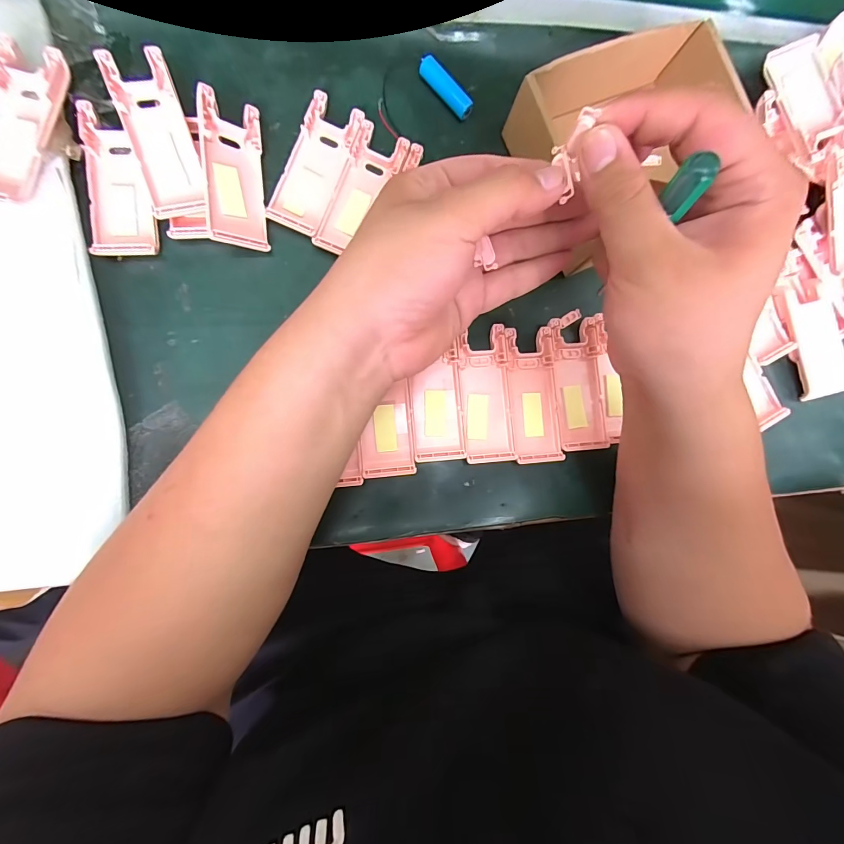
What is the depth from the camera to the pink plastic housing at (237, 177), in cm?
26.2
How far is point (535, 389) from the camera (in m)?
0.29
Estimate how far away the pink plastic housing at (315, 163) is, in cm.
28.1
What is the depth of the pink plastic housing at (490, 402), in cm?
28.9
